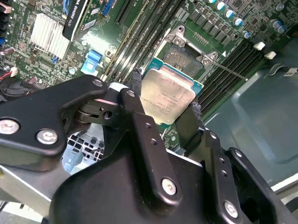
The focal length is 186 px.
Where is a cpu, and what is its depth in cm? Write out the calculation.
Position in the image: (167, 95)
Edges: (141, 80), (186, 107)
Size in pixels = √((186 − 141)² + (107 − 80)²) = 52 px
Actual size ≈ 4.2 cm
Distance = focal length × actual size ÷ size in pixels = 186 × 4.2 ÷ 52 = 15.0 cm
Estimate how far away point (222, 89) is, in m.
0.264
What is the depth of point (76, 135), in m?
0.336
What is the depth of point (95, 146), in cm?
35.1
